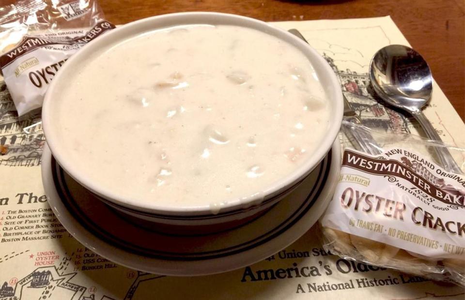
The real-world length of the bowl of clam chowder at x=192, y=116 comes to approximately 166mm.
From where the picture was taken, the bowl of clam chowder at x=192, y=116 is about 300mm away.
